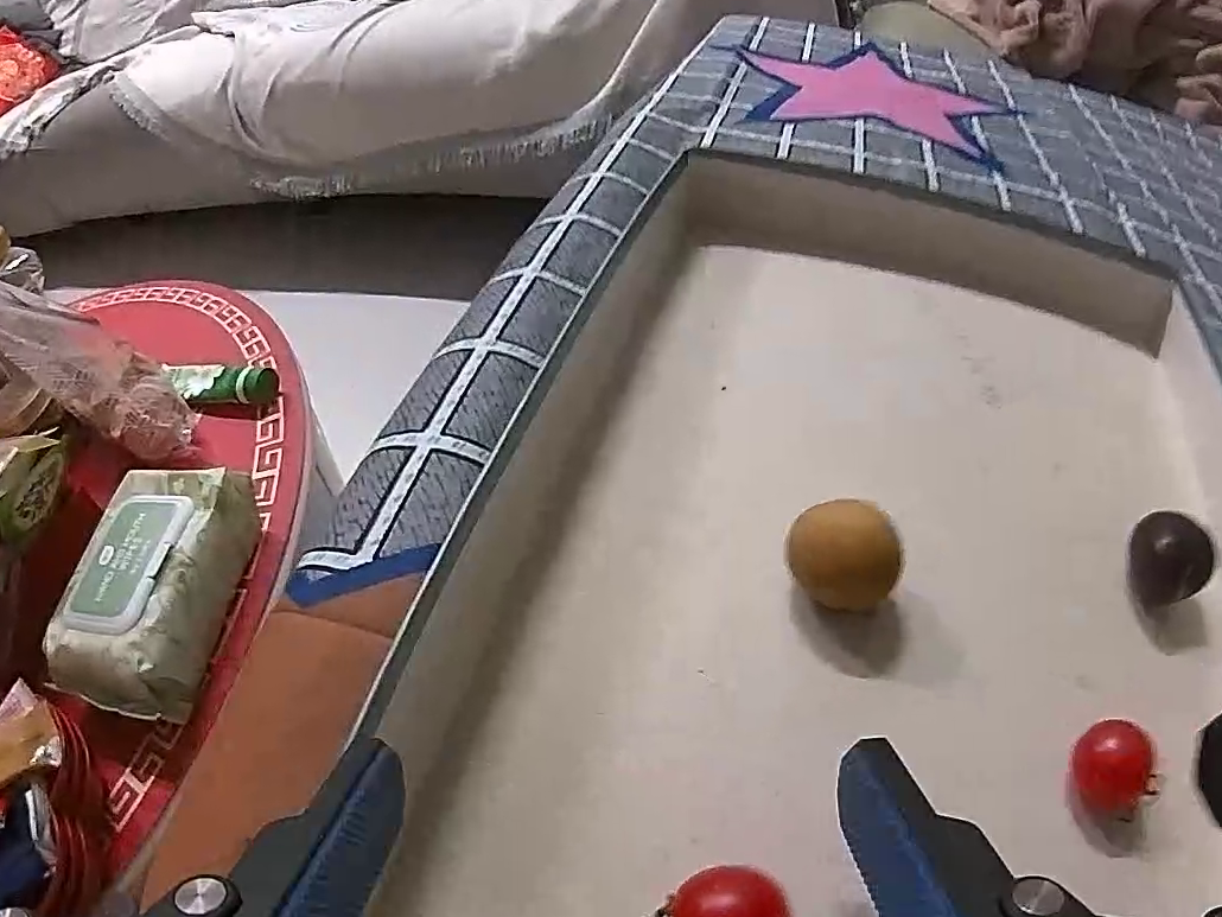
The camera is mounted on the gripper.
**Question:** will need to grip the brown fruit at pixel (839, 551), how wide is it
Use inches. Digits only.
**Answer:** 1.0

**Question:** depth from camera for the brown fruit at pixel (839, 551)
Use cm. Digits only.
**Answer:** 15.3

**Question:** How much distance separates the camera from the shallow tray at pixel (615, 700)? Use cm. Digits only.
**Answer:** 15.9

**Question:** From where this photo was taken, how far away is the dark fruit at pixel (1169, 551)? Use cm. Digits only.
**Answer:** 15.2

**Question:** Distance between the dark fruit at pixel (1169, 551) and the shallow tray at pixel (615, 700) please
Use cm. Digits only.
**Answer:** 14.8

